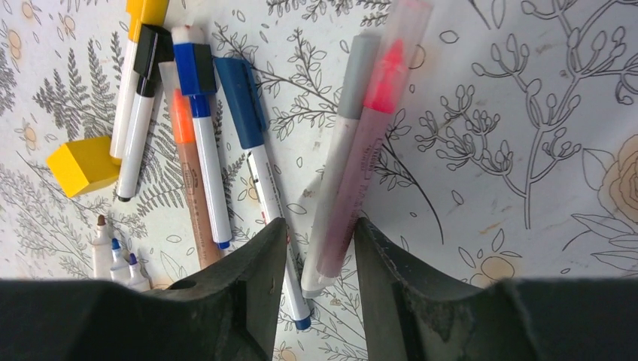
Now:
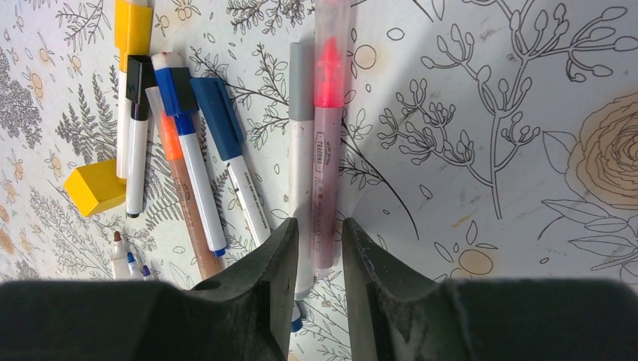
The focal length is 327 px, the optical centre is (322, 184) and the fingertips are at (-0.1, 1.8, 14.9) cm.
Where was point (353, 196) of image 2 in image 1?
[380, 196]
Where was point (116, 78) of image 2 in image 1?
[118, 47]
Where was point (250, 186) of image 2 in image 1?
[271, 178]
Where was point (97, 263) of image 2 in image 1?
[71, 248]
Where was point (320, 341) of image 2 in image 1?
[324, 339]
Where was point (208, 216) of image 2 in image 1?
[216, 206]
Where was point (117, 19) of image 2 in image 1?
out of view
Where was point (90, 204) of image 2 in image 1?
[78, 184]
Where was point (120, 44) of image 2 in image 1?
[133, 10]
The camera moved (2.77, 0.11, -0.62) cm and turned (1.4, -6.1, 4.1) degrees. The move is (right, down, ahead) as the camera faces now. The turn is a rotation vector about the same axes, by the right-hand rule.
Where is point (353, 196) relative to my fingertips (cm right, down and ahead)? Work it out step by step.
Match in image 1: (380, 196)
Lens distortion: small
With the camera's turn undone = (380, 196) rotated by (-1.4, 6.1, -4.1) degrees = (418, 199)
Parallax in x = 418 − 353 = 65 px
Pixels from centre = 418 − 322 = 96 px
Depth = (focal length × move right − pixels from centre × move ahead) ÷ parallax = (327 × 2.77 − 96 × (-0.62)) ÷ 65 = (905.79 − (-59.52)) ÷ 65 = 965.31 ÷ 65 = 14.9 cm
Right of the camera = (x − centre x) × depth ÷ focal length = (353 − 322) × 14.9 ÷ 327 = 1.4 cm
Down from the camera = (y − centre y) × depth ÷ focal length = (196 − 184) × 14.9 ÷ 327 = 0.5 cm
Offset = (right, down, depth) − fingertips = (1.4, 0.5, 14.9) − (-0.1, 1.8, 14.9) = (1.5, -1.3, 0.0) cm
If I closed now, would that point be between the fingertips? maybe
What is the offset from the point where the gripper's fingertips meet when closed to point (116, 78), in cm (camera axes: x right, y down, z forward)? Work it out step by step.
Match in image 1: (118, 47)
Lens distortion: small
With the camera's turn undone = (118, 47) rotated by (-1.4, 6.1, -4.1) degrees = (157, 77)
Parallax in x = 157 − 116 = 41 px
Pixels from centre = 157 − 322 = -165 px
Depth = (focal length × move right − pixels from centre × move ahead) ÷ parallax = (327 × 2.77 − (-165) × (-0.62)) ÷ 41 = (905.79 − 102.3) ÷ 41 = 803.49 ÷ 41 = 19.6 cm
Right of the camera ≈ -12.5 cm
Down from the camera ≈ -6.4 cm
Offset = (right, down, depth) − fingertips = (-12.5, -6.4, 19.6) − (-0.1, 1.8, 14.9) = (-12.4, -8.2, 4.7) cm
If I closed now, would that point be between the fingertips? no
